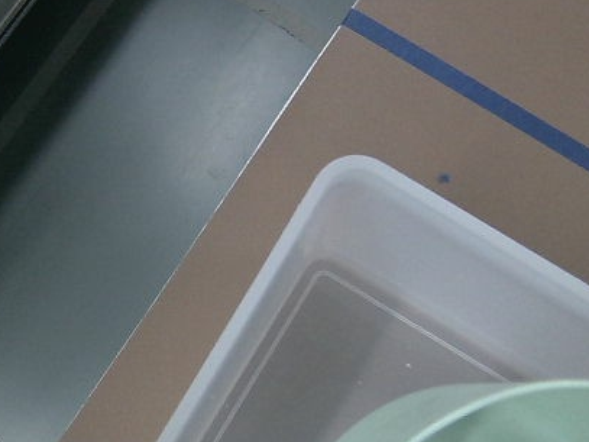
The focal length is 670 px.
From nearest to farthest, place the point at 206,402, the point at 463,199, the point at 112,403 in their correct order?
the point at 206,402, the point at 112,403, the point at 463,199

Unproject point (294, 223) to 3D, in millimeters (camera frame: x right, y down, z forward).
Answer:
(0, 1, 208)

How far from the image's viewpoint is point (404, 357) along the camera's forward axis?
0.30 m

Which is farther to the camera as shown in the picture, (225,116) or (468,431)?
(225,116)

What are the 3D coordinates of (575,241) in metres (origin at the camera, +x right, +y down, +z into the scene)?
(0.128, 0.010, 0.319)

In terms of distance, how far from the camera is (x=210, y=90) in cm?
117.8

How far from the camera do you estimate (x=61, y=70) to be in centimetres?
117.1

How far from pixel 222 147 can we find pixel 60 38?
352 mm

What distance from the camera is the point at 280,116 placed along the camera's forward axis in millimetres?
324

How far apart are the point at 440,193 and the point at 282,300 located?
3.51 inches

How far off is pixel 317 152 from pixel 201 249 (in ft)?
0.23

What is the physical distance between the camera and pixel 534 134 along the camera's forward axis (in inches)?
13.00

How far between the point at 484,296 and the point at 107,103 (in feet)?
3.31

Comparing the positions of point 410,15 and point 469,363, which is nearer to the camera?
point 469,363

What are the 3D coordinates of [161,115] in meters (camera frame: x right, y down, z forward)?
(-0.229, -0.182, 1.161)

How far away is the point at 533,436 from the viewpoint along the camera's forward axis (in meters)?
0.21

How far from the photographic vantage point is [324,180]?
21.1cm

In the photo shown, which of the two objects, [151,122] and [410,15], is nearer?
[410,15]

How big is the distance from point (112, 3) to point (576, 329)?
3.745 ft

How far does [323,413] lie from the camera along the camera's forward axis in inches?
11.47

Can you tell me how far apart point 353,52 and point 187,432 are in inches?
7.92

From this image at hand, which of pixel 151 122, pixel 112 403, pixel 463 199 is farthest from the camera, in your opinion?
pixel 151 122

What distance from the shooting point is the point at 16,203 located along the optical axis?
1103 mm
